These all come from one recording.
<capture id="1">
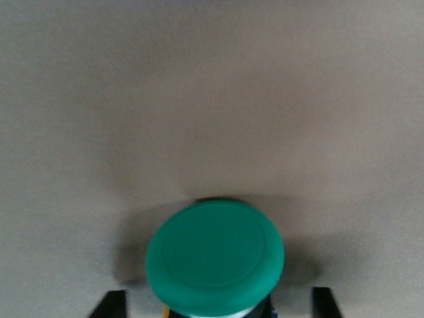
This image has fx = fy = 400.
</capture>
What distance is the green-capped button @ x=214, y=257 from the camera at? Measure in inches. Approx. 4.3 inches.
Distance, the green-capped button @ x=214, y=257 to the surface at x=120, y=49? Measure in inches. Approx. 2.4 inches.
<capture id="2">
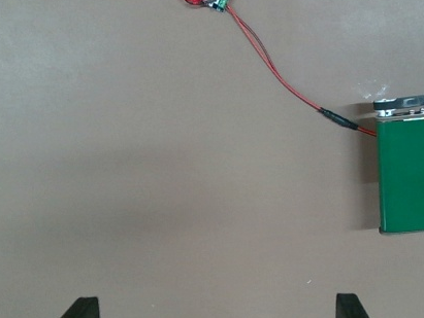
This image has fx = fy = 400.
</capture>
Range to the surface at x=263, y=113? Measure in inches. Approx. 22.1 inches.
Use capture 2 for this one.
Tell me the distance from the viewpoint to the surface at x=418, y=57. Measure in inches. Approx. 20.6 inches.
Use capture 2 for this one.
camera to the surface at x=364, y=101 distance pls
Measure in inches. Approx. 21.4 inches.
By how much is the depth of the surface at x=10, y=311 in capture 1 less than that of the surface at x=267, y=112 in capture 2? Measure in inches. 15.6 inches.
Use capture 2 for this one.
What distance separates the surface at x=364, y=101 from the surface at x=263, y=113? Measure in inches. Approx. 5.6 inches.
